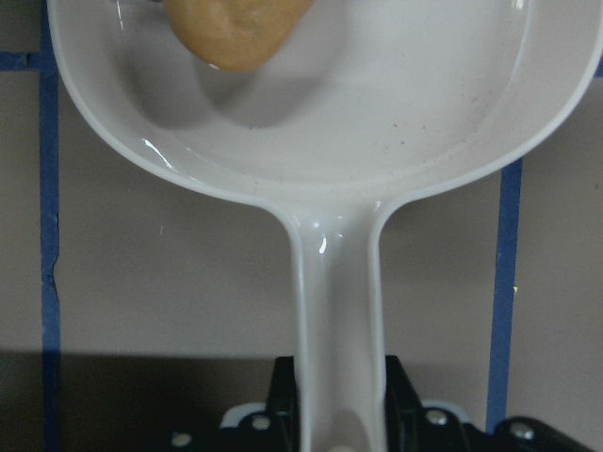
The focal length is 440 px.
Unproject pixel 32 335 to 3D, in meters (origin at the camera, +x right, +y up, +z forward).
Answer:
(-0.148, -0.061, 0.234)

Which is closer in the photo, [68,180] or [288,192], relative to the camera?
[288,192]

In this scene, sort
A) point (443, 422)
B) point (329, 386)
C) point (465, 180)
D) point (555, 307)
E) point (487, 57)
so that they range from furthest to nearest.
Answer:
point (555, 307), point (487, 57), point (465, 180), point (329, 386), point (443, 422)

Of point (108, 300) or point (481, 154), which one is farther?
point (108, 300)

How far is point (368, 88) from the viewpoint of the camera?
207mm

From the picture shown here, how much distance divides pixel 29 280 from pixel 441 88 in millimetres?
233

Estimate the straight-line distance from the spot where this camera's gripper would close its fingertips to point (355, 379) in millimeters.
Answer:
18

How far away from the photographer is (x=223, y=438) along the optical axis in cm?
11.2

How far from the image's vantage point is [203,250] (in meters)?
0.23

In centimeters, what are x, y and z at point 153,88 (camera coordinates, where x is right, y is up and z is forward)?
(-7.2, 6.3, 20.4)

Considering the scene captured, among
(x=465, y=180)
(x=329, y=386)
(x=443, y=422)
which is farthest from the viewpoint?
(x=465, y=180)

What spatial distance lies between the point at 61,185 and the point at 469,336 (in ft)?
0.75

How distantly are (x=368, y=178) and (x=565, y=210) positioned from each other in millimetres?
106

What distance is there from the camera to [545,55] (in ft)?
0.62

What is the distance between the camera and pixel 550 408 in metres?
0.23

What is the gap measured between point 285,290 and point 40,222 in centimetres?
13.5

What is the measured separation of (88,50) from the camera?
179 millimetres

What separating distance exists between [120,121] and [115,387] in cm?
14.3

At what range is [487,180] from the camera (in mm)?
221

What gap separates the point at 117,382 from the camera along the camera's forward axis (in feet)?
0.77

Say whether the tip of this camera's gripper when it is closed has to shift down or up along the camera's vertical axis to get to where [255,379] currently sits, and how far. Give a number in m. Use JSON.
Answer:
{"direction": "down", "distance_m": 0.023}

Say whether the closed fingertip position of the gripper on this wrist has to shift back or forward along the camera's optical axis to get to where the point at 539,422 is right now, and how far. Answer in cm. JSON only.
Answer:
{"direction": "back", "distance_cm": 5.3}

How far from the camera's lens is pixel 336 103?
20.7 cm

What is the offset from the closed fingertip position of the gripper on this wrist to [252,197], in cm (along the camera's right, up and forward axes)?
(-3.1, 7.0, 0.2)

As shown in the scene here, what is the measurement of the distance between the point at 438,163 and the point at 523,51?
0.07m

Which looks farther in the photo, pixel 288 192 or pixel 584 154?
pixel 584 154

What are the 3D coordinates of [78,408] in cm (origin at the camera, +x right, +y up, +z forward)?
(-12.4, -10.1, 23.5)
